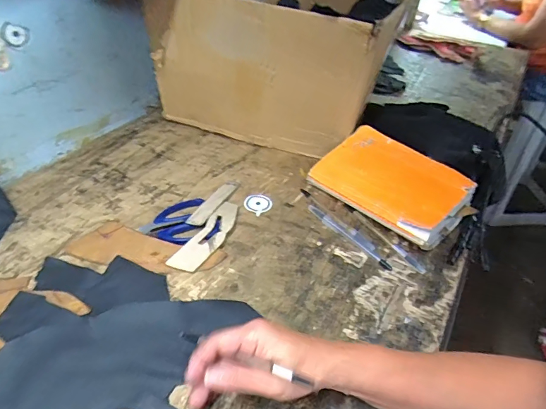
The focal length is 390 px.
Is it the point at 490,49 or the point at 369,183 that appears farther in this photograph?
the point at 490,49

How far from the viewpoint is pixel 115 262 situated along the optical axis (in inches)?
18.80

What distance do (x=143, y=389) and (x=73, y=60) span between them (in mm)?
507

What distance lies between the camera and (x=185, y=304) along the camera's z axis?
16.92 inches

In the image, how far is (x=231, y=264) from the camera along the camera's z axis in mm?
488

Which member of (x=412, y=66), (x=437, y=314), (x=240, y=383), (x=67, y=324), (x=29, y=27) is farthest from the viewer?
(x=412, y=66)

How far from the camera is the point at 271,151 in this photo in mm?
692

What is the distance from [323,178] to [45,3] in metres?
0.457

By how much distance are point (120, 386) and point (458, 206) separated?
448 mm

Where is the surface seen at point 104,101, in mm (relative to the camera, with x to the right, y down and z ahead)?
(-297, -183, 696)

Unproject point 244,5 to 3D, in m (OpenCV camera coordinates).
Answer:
(-0.039, -0.274, 0.544)

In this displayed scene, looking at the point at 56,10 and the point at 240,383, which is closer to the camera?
the point at 240,383

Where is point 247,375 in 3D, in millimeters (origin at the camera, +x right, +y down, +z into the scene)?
(-21, 137, 316)

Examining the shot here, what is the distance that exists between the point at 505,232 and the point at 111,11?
164.3 centimetres

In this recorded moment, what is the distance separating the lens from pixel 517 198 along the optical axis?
5.572 feet

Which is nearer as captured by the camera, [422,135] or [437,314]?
[437,314]

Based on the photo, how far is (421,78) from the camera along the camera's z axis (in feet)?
3.170

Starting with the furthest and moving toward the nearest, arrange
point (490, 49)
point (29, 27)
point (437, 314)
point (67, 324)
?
point (490, 49) > point (29, 27) > point (437, 314) > point (67, 324)

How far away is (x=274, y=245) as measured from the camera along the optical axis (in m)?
0.516

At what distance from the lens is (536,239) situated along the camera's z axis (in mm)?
1604

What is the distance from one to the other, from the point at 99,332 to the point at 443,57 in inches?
42.38

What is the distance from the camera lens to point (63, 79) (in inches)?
24.09

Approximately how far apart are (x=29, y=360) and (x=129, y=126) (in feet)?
1.536
